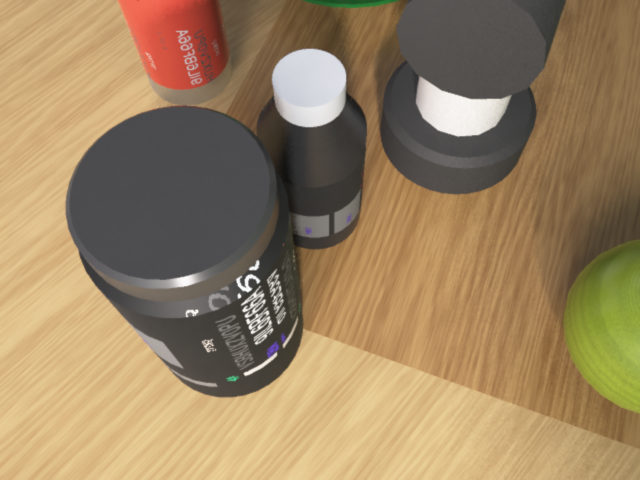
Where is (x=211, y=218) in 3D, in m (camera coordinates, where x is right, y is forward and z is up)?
(-0.033, 0.200, 0.007)

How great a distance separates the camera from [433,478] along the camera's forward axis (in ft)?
0.983

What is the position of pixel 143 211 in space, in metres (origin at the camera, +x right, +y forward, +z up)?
(-0.055, 0.202, 0.009)

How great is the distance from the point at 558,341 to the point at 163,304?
0.211 m

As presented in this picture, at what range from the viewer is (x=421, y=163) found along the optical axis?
0.344 meters

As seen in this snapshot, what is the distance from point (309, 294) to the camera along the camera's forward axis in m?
0.340

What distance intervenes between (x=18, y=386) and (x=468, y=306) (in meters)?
0.230

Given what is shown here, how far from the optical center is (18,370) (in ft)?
1.068

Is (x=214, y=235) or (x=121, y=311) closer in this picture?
(x=214, y=235)

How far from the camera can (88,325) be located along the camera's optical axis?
335mm

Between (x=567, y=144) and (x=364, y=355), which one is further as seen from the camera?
(x=567, y=144)

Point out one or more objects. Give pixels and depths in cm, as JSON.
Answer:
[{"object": "bottle", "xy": [316, 146], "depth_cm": 27.5}]

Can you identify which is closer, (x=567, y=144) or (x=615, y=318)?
(x=615, y=318)

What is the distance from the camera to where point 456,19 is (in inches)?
10.22

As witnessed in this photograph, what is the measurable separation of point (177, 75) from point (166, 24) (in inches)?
1.55

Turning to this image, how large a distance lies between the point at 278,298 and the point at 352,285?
0.107 meters

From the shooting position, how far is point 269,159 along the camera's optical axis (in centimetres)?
21.1

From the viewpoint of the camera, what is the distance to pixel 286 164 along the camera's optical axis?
282 millimetres
